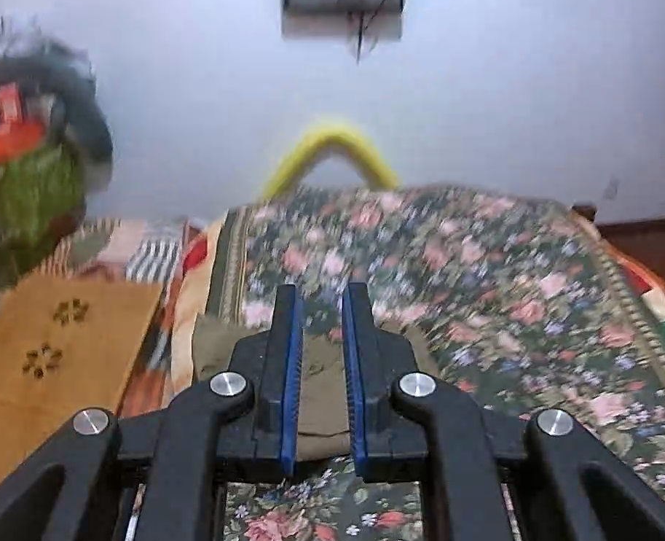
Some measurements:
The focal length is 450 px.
Between point column 462, row 4 and point column 615, row 327, which is nearer the lens? Answer: point column 615, row 327
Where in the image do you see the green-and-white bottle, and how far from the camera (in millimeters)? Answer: no green-and-white bottle in view
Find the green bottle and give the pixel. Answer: green bottle not found
Who is nearer to the camera, point column 66, row 150 or the olive pants located at column 213, row 336? Answer: the olive pants located at column 213, row 336
Point to a floral bedspread, then give the depth in millimeters. Answer: column 504, row 285, 752 millimetres
How far away from the viewer does the bent yellow tube sit, in millimeters? Answer: 1576 millimetres
